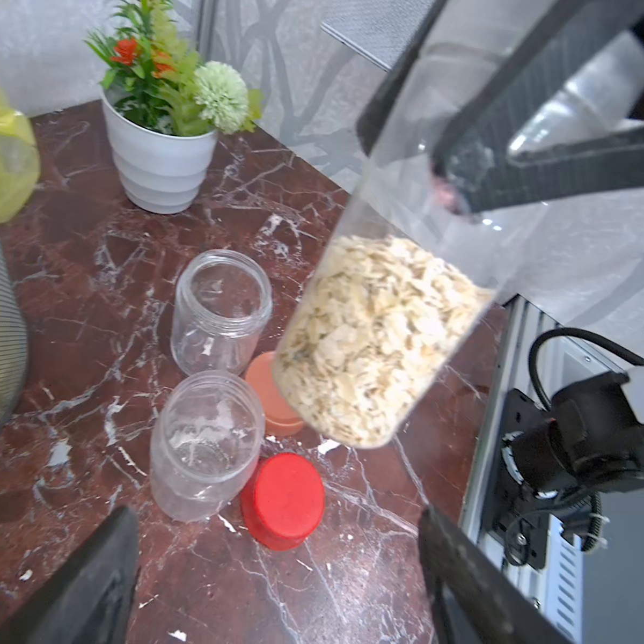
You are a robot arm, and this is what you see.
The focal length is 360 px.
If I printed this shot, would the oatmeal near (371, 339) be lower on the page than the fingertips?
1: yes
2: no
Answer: 2: no
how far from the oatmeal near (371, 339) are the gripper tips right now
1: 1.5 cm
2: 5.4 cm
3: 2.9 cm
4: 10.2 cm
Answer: 2: 5.4 cm
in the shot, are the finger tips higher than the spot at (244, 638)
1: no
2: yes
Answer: 2: yes
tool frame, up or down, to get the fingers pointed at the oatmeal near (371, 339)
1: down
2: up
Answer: 2: up
